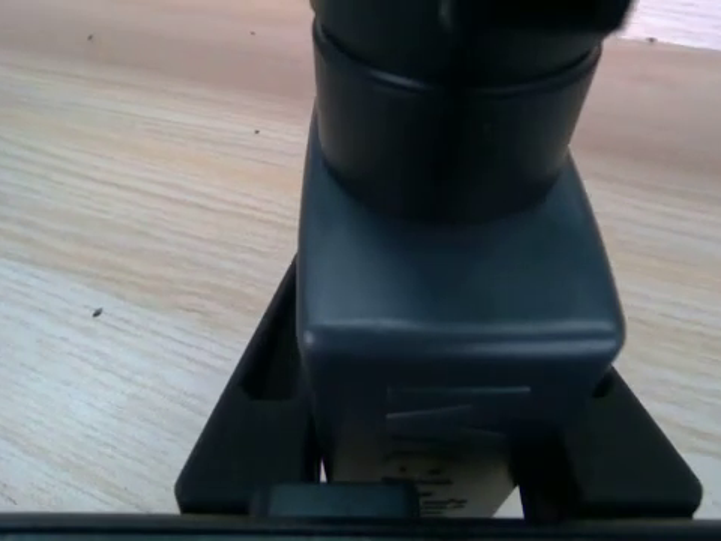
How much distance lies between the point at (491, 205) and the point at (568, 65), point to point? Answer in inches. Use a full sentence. The point at (568, 65) lies at a distance from the point at (491, 205) of about 0.7 inches.
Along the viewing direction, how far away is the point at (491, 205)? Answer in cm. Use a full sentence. Seen from the camera, the point at (491, 205) lies at a depth of 6.1 centimetres.
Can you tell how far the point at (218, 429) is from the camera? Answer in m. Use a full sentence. From the viewpoint of this photo, the point at (218, 429) is 0.075 metres away.
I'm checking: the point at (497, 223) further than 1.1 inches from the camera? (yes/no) yes
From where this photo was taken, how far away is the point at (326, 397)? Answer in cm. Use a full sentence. The distance between the lens and the point at (326, 397) is 6.3 centimetres.
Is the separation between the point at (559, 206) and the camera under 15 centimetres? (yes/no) yes
